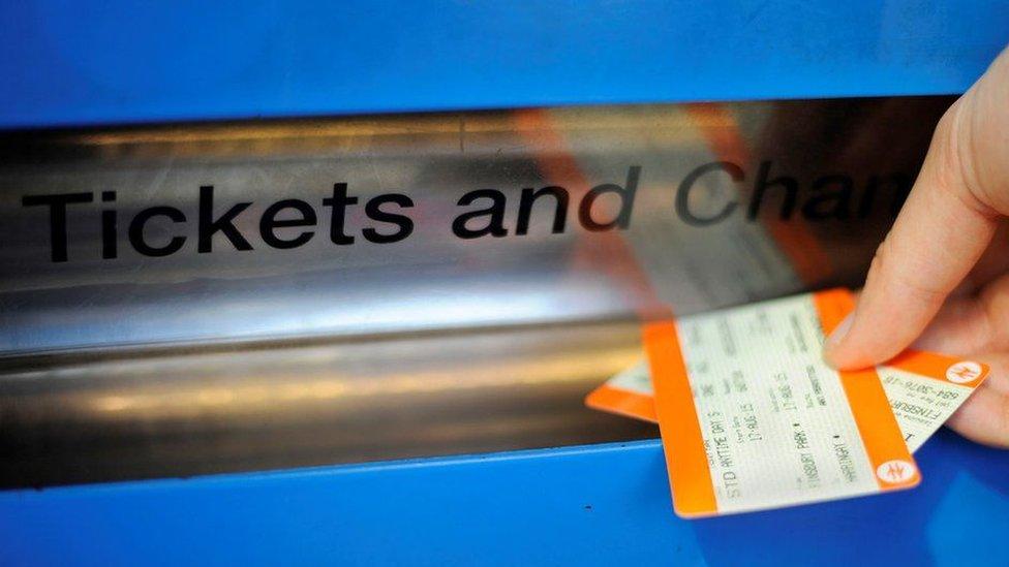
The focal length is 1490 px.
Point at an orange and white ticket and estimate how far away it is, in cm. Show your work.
Pixel: (902, 384)
Edge pixels: (585, 400), (982, 381)
Size in pixels = sqrt((982 - 585)**2 + (400 - 381)**2) = 397 px
True size ~ 9.3 cm
Depth = focal length * true size / size in pixels = 1490 * 9.3 / 397 = 34.9 cm
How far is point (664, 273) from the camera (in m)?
0.383
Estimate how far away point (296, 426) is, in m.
0.374
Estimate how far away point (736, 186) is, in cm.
36.4
